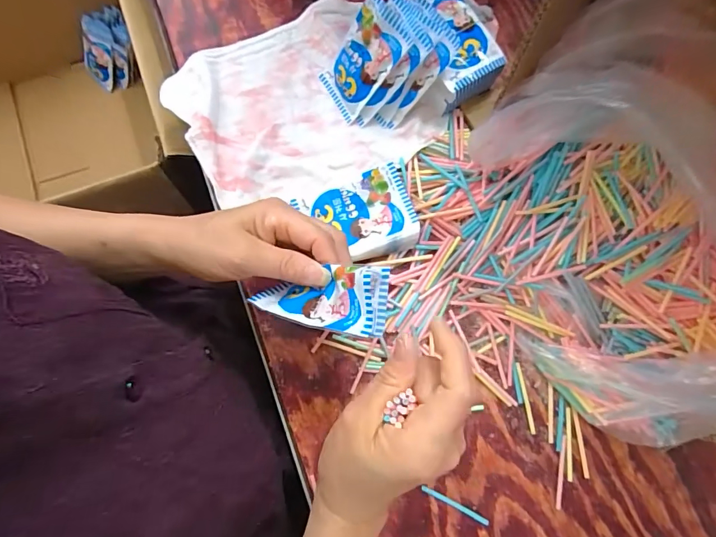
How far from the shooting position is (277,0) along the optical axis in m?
0.466

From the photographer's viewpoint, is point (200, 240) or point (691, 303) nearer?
point (200, 240)

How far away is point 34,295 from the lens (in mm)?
229

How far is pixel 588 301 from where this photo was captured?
1.192ft

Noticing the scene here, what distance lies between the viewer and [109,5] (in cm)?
69.4

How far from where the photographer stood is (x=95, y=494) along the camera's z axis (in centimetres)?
20.3

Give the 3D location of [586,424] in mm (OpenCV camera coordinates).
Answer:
(205, 140, 366)

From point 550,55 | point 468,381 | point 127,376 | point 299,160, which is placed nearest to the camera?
point 468,381

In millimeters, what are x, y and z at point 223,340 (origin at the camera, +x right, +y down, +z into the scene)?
(-134, 72, 427)

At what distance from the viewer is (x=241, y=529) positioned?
289 millimetres

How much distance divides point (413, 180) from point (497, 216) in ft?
0.296

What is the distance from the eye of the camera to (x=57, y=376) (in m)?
0.212

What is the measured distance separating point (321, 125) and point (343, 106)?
3.2 cm

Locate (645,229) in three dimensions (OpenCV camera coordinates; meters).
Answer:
(0.250, -0.034, 0.354)

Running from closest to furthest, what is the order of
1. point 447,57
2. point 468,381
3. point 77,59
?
point 468,381
point 447,57
point 77,59

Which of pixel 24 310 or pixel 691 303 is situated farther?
pixel 691 303

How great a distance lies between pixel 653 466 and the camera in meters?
0.357

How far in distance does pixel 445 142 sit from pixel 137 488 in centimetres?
37.5

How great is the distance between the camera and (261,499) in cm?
31.1

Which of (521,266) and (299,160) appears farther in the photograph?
(299,160)

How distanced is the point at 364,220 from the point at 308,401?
0.171 meters

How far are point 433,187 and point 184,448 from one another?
30.5 cm

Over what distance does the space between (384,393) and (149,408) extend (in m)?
0.137
